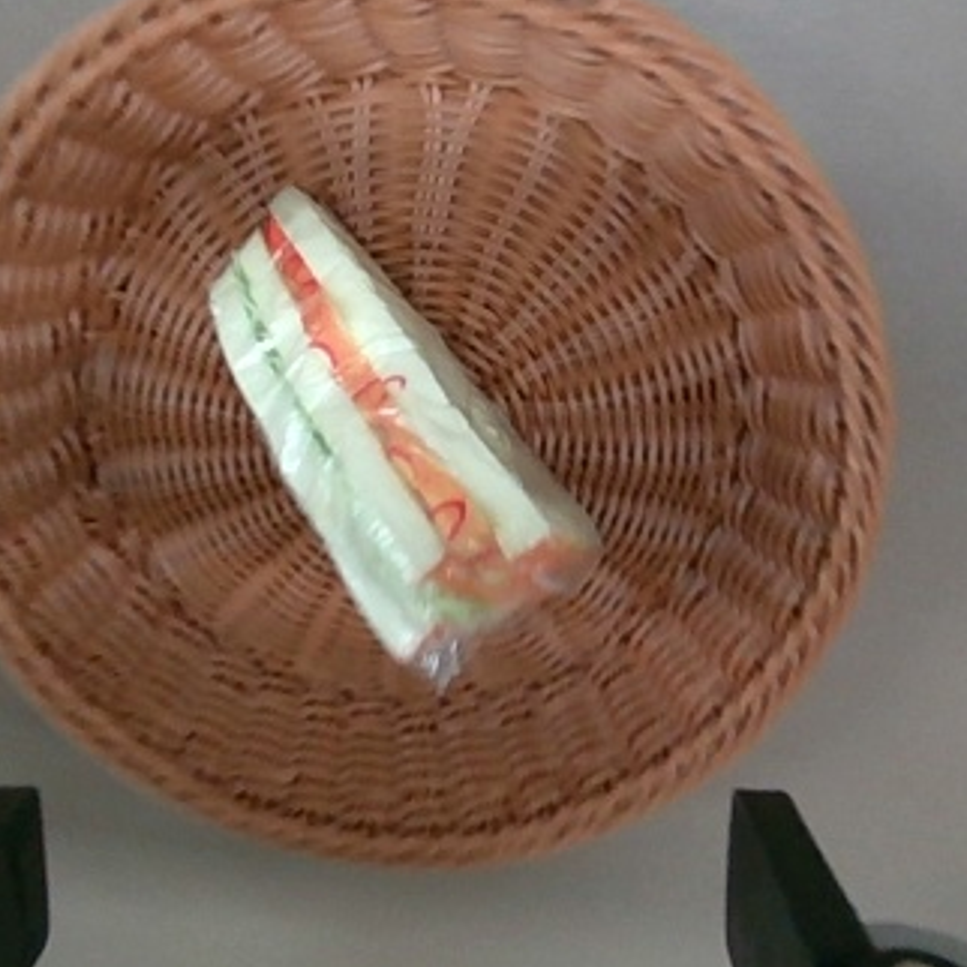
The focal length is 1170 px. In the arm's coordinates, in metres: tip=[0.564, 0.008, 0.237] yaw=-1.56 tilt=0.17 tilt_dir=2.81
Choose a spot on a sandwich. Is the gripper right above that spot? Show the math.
Sandwich: pixel (394, 442)
Spot straight below the gripper: (461, 471)
Offset right in the image ≈ -0.018 m
Offset up in the image ≈ 0.002 m
Image right, in the arm's axes = (cos(yaw), sin(yaw)) = (cos(-1.56), sin(-1.56)) = (0.011, -1.000)
Image up, in the arm's axes = (-sin(yaw), cos(yaw)) = (1.000, 0.011)
Move = offset right × image right + offset up × image up = -0.018 × (0.011, -1.000) + 0.002 × (1.000, 0.011) = (0.002, 0.018) m
Target = tip + move = (0.564, 0.008) + (0.002, 0.018) = (0.566, 0.026) m
Distance to move = √(0.002² + 0.018²) = 0.018 m
Lined up (within 0.02 m)? 0.018 < 0.02, so yes
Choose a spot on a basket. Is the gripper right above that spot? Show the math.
Basket: pixel (118, 686)
Spot straight below the gripper: (461, 471)
Offset right in the image ≈ -0.123 m
Offset up in the image ≈ -0.106 m
Image right, in the arm's axes = (cos(yaw), sin(yaw)) = (cos(-1.56), sin(-1.56)) = (0.011, -1.000)
Image up, in the arm's axes = (-sin(yaw), cos(yaw)) = (1.000, 0.011)
Move = offset right × image right + offset up × image up = -0.123 × (0.011, -1.000) + (-0.106) × (1.000, 0.011) = (-0.107, 0.122) m
Target = tip + move = (0.564, 0.008) + (-0.107, 0.122) = (0.457, 0.130) m
Distance to move = √((-0.107)² + 0.122²) = 0.162 m
Lined up (within 0.02 m)? 0.162 ≥ 0.02, so no
